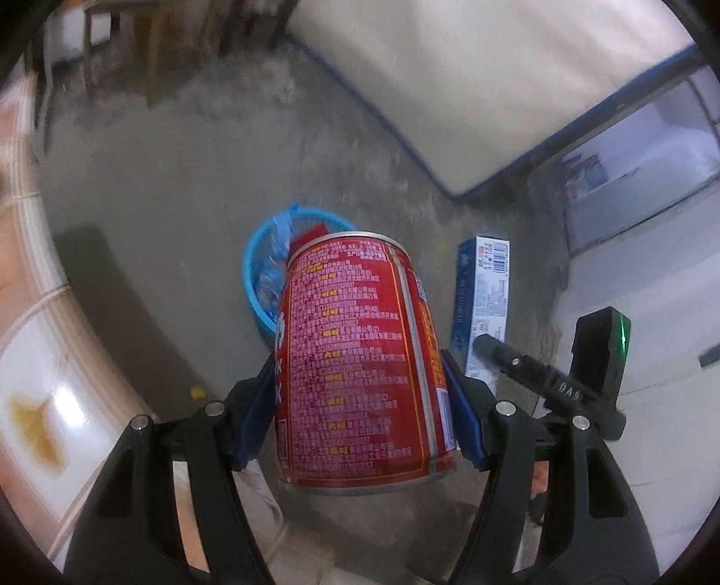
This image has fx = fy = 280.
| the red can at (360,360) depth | 81 mm |
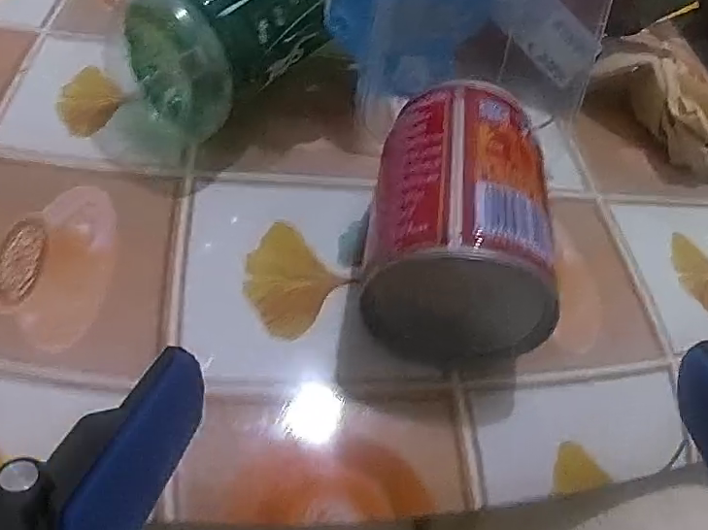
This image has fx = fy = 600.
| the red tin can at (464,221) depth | 173 mm |
